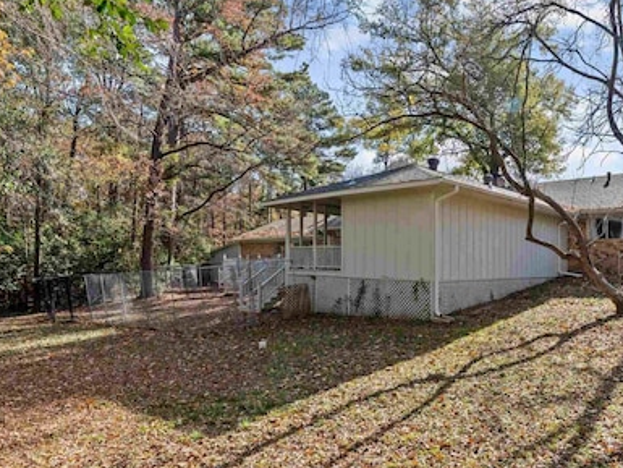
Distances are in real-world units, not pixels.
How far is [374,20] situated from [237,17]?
6650mm

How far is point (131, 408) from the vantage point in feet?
20.4

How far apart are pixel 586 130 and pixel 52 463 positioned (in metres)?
10.4

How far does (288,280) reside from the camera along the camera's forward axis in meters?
13.3

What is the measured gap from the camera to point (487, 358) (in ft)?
22.0

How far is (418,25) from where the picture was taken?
417 inches

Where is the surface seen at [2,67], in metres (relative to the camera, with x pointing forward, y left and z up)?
(7.85, 4.58, 2.48)

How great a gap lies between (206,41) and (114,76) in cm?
1346

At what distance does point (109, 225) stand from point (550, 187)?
18.2m

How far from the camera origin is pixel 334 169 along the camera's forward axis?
2936cm

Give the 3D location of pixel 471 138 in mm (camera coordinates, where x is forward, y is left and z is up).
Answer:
(17415, -6349, 3722)

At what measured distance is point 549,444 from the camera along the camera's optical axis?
3.83 metres

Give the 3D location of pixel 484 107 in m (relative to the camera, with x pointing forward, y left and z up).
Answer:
(10.67, -4.20, 3.02)

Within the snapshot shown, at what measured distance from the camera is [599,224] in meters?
14.4

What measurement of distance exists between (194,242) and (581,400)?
75.3ft

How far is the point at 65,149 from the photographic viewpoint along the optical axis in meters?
16.7

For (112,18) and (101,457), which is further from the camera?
(101,457)

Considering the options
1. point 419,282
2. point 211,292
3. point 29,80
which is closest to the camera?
point 29,80

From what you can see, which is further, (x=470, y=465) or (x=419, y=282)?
(x=419, y=282)

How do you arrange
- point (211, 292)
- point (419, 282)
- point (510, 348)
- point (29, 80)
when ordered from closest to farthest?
point (29, 80) → point (510, 348) → point (419, 282) → point (211, 292)

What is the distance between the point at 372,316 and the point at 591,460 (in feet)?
24.1

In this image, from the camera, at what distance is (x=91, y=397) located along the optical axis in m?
6.89

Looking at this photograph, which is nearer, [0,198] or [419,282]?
[419,282]
